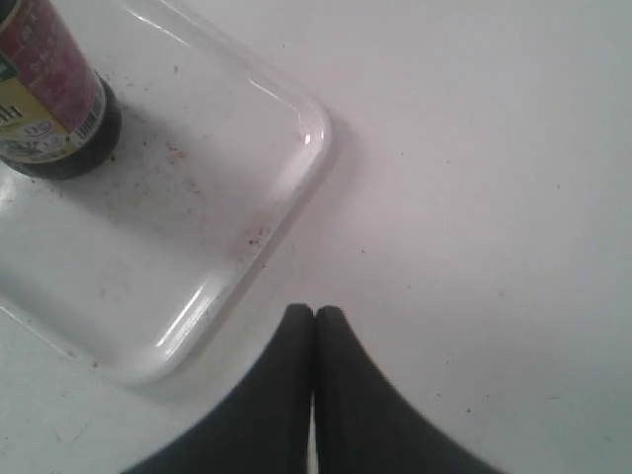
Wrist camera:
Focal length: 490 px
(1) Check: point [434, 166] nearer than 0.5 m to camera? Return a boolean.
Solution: true
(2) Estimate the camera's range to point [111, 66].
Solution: 0.285 m
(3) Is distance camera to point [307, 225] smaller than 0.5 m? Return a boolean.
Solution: true
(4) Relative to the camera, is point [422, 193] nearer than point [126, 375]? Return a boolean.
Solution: false
